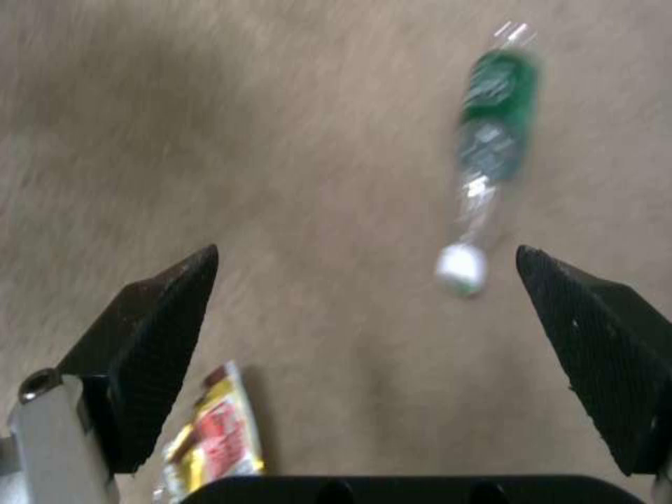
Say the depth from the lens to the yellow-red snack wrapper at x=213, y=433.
10.2 in
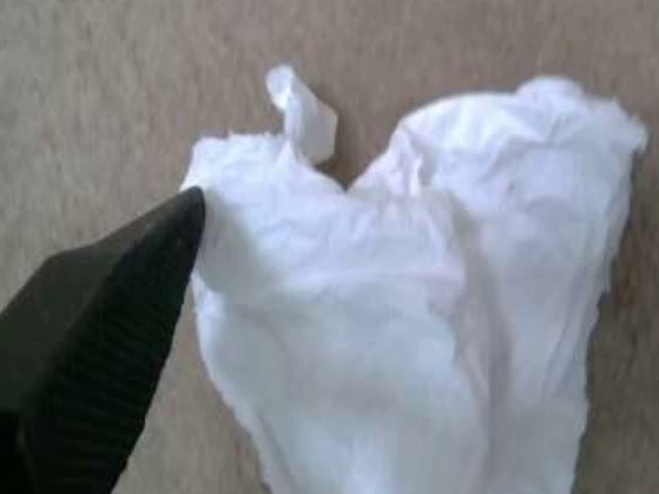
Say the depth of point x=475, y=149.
4.7 in
